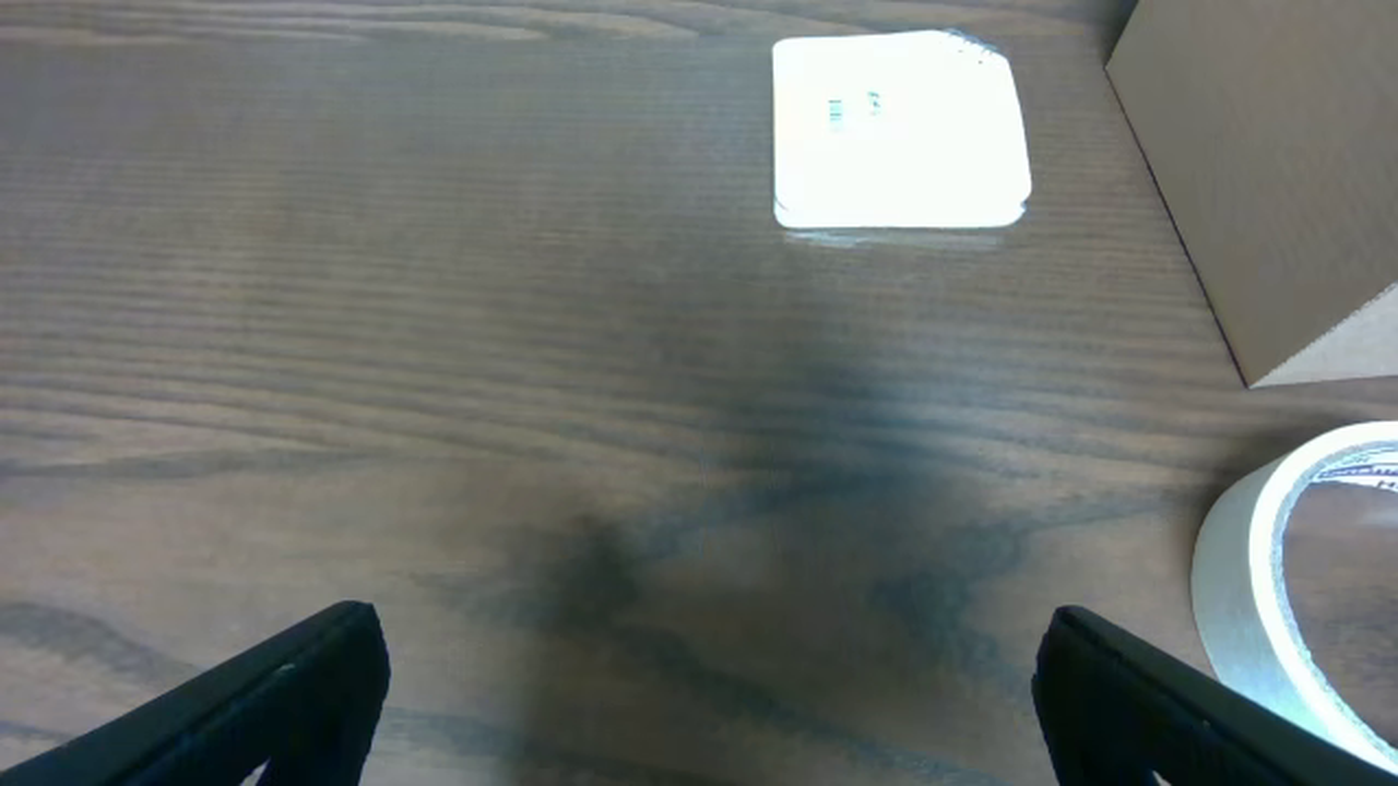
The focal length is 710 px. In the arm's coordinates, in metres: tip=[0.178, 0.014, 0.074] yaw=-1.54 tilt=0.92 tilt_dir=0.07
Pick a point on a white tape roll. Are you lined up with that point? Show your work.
White tape roll: at (1259, 656)
Spot straight below the gripper: (720, 690)
Error right in the picture ≈ 0.120 m
Error up in the picture ≈ 0.005 m
Picture right, in the arm's axes = (cos(yaw), sin(yaw)) = (cos(-1.54), sin(-1.54)) = (0.031, -1.000)
Picture up, in the arm's axes = (-sin(yaw), cos(yaw)) = (1.000, 0.031)
Move = error right × picture right + error up × picture up = 0.120 × (0.031, -1.000) + 0.005 × (1.000, 0.031) = (0.009, -0.120) m
New position = tip + move = (0.178, 0.014) + (0.009, -0.120) = (0.187, -0.106) m
Length of the move = √(0.009² + (-0.120)²) = 0.120 m
Lined up (within 0.02 m)? 0.120 ≥ 0.02, so no
